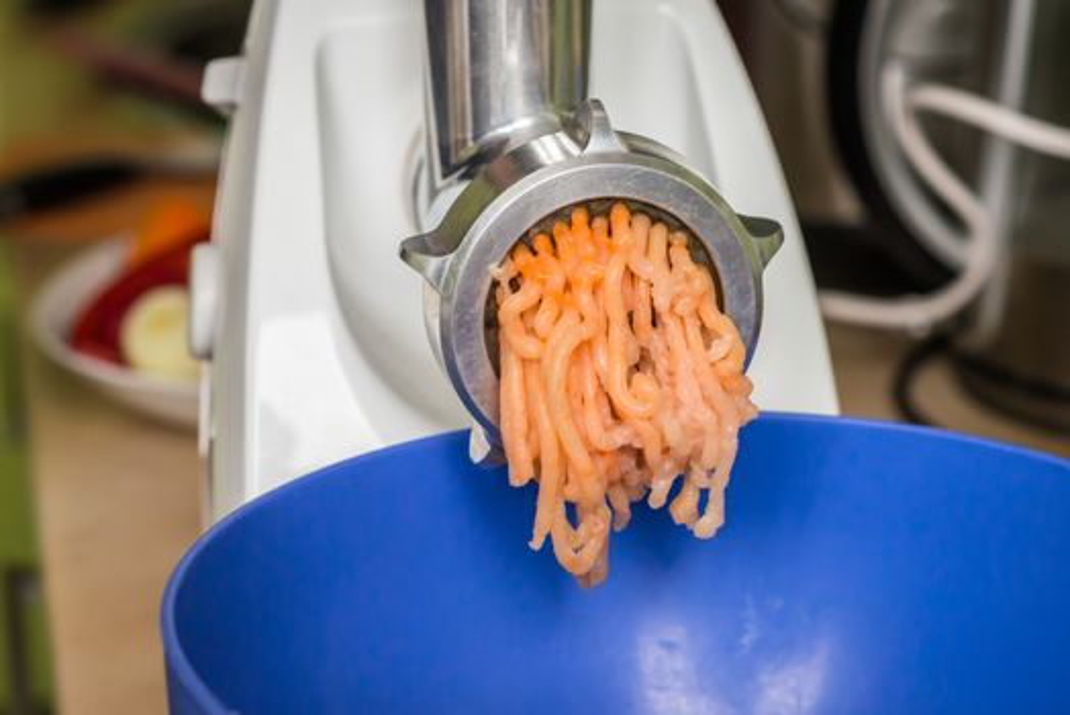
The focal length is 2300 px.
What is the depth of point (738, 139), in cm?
71.4
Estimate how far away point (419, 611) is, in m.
0.62
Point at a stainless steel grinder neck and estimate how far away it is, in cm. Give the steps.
Position in the image: (552, 195)
Edge pixels: (429, 289), (711, 186)
Size in the image = √((711 - 429)² + (289 - 186)²) = 300 px
Actual size ≈ 7.5 cm
Depth = focal length · actual size / size in the image = 2300 · 7.5 / 300 = 57.5 cm
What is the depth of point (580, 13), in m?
0.62
